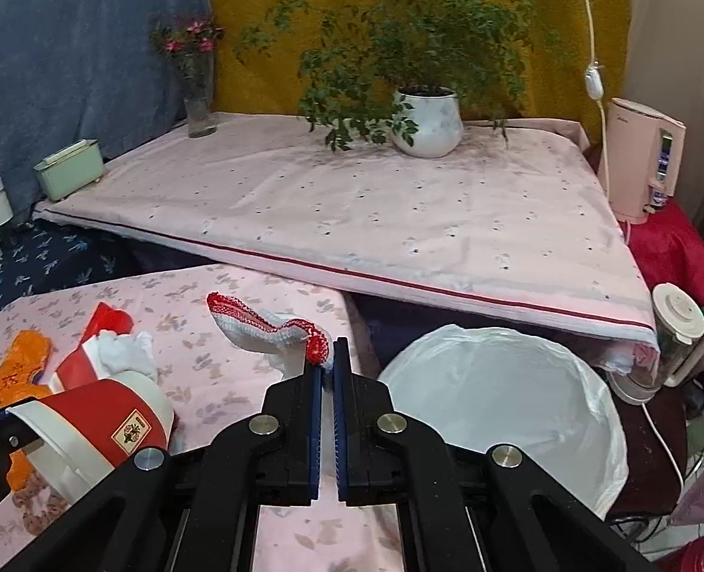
Q1. The spot at (x=219, y=429) or the spot at (x=94, y=50): which one is farther away from the camera?
A1. the spot at (x=94, y=50)

Q2. What's the distance to the spot at (x=552, y=360) from the camera position? Round it.
A2. 14 inches

Q3. Depth of the spot at (x=205, y=8) from the viewer? Round it.
A3. 33 inches

Q4. Estimate the true distance between the spot at (x=205, y=8) and the spot at (x=235, y=200). Round it.
A4. 31 inches

Q5. the spot at (x=246, y=480) vs the spot at (x=223, y=121), which is further away
A5. the spot at (x=223, y=121)

Q6. How far does the spot at (x=235, y=200) lie from the point of view of this shot? Round it.
A6. 25 inches

